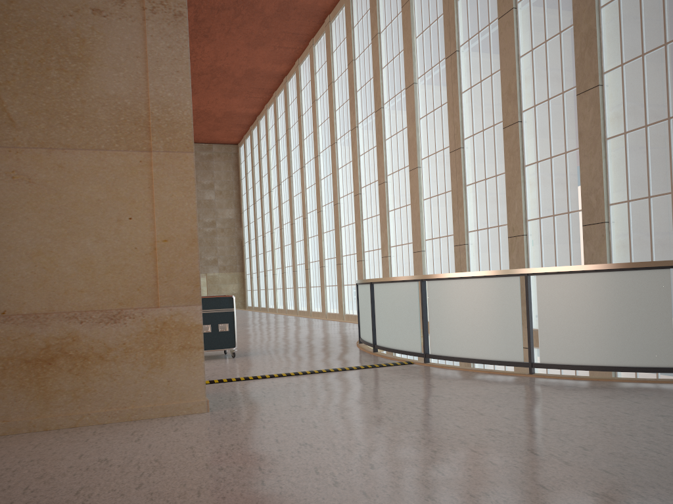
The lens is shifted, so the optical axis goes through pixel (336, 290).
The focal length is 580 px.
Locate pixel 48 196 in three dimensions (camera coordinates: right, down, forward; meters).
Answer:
(-3.61, -1.17, 7.29)

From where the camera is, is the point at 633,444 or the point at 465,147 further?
the point at 465,147

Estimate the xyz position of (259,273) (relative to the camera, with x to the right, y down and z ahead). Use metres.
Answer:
(-7.27, -1.59, 55.19)

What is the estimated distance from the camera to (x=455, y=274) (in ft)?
34.9

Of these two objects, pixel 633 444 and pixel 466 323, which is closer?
pixel 633 444

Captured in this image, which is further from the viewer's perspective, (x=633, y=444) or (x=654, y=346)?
(x=654, y=346)

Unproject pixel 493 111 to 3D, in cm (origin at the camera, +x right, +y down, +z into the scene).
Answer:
(522, -593, 1927)

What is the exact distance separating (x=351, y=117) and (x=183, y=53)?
24.1 meters

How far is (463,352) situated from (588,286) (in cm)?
258

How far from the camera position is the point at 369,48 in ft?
93.9

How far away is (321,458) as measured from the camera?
5487 millimetres

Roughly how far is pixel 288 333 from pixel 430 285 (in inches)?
419

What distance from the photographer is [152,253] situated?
769 cm

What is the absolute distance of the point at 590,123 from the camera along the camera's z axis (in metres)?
15.2

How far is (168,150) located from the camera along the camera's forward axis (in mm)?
7752

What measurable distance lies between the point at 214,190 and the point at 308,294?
26.3m

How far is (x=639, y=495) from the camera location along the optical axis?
4.21 m

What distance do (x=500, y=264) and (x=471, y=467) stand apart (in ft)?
49.6

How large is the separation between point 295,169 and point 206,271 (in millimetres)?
22662

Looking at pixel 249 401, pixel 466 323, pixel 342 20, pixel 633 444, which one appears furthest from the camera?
pixel 342 20

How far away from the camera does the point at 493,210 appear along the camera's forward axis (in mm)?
19560

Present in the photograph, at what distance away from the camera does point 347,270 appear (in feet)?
108

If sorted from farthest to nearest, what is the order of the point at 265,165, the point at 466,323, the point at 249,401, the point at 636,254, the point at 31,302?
the point at 265,165 > the point at 636,254 > the point at 466,323 > the point at 249,401 > the point at 31,302
